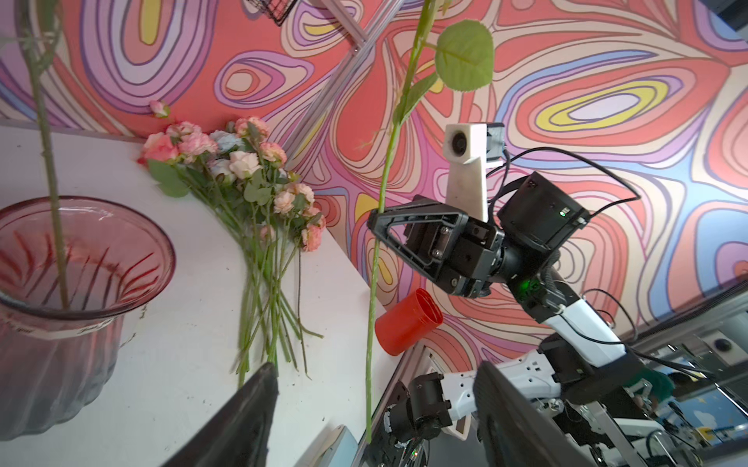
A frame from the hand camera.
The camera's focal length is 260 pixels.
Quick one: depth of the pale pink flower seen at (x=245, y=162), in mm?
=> 586 mm
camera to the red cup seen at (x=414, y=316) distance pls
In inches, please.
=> 25.2 in
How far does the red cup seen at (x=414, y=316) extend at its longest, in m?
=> 0.182 m
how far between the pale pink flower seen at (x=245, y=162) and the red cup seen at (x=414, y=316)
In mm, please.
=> 518 mm
